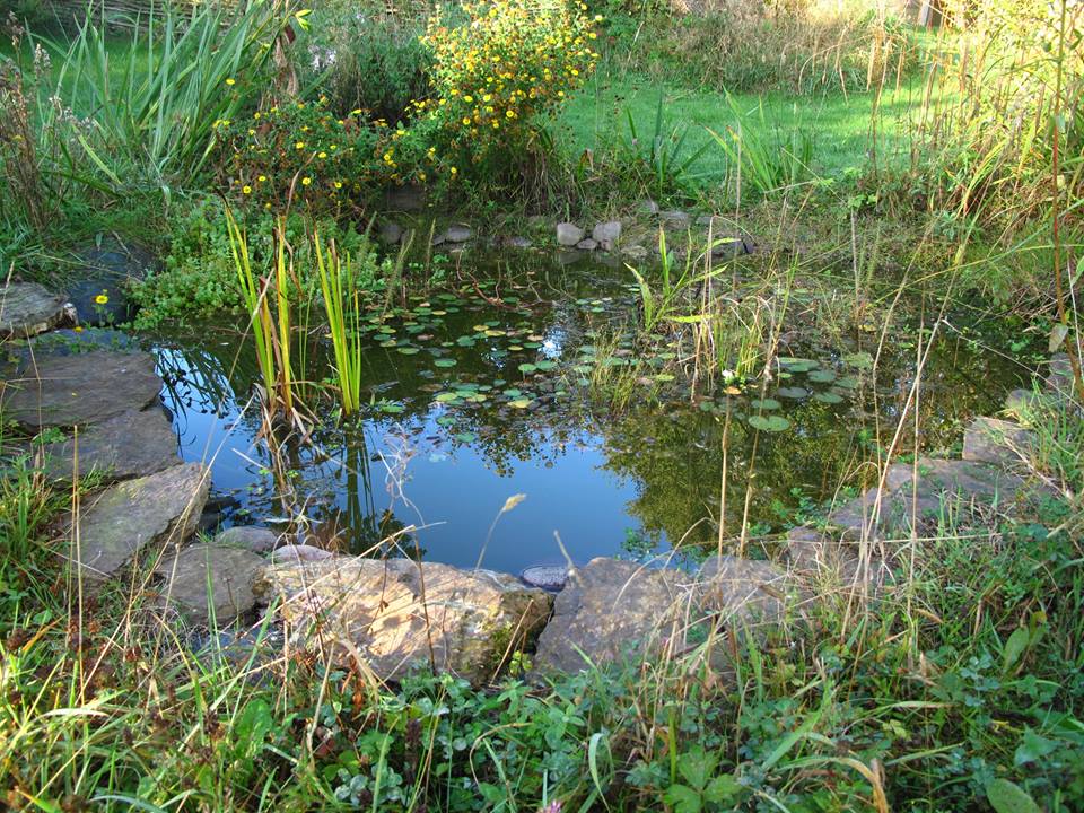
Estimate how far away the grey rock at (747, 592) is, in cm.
212.1
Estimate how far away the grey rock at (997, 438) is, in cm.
301.0
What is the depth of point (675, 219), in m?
5.943
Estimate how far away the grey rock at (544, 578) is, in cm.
277.7
